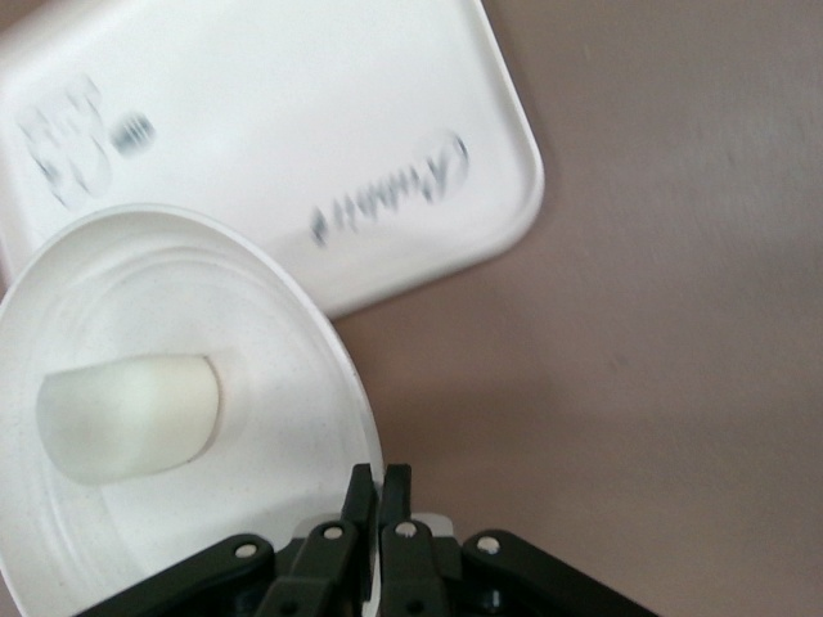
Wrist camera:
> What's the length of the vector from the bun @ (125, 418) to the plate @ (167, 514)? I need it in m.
0.045 metres.
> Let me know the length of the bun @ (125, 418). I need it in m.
0.061 metres.
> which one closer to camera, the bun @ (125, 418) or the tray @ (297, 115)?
The bun.
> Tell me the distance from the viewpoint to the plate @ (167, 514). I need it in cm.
18.6 centimetres.
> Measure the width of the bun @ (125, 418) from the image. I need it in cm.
4.1 centimetres.
